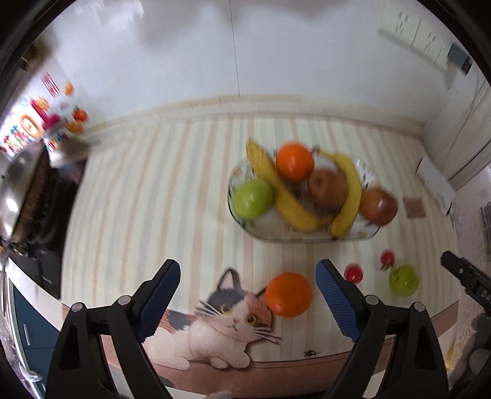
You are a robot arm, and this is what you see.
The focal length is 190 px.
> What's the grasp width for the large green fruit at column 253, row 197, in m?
Roughly 0.059 metres.
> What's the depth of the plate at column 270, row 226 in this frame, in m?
Roughly 0.284 metres.
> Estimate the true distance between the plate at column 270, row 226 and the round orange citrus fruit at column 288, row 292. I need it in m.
Roughly 0.106 metres.
